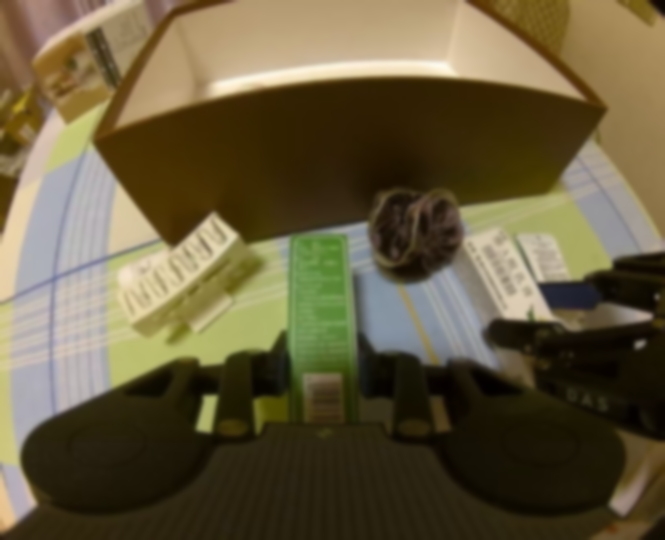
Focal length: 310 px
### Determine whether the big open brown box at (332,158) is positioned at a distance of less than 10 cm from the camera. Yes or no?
no

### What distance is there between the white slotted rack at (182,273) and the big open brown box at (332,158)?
10.8 cm

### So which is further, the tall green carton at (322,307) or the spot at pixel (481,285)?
the spot at pixel (481,285)

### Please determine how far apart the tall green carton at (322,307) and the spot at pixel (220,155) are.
9.1 cm

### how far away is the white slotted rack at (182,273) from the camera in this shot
16.8 cm

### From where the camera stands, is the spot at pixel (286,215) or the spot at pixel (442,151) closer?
the spot at pixel (442,151)

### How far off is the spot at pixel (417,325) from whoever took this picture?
19.4 cm

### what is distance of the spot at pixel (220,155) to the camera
14.5 cm

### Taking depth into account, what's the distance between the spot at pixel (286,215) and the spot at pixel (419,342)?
12.0 cm

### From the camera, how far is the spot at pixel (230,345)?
18.9 cm

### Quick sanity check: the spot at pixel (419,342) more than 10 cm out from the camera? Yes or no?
yes

